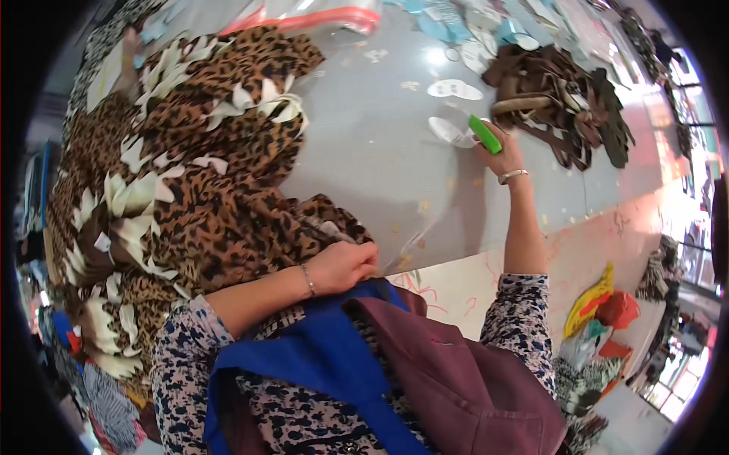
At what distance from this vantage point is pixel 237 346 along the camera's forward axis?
204 mm

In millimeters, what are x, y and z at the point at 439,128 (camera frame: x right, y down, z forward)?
(134, -210, 429)

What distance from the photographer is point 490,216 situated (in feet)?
1.529

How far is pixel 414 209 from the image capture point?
0.449m

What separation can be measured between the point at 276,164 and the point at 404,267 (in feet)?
1.062

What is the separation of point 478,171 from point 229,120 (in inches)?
20.20

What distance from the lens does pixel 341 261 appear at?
0.310 metres

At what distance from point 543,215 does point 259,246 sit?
637mm

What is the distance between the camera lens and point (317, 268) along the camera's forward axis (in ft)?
0.982

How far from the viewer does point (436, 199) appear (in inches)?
17.61

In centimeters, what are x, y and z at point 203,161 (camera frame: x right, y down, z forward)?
(-31.8, -13.3, 34.2)

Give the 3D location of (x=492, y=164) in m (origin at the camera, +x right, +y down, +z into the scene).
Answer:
(0.213, -0.120, 0.367)

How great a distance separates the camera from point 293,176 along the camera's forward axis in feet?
1.403

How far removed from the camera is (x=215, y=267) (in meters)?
0.281

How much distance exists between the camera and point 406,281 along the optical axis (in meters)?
1.281

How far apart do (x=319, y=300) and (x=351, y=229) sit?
145mm
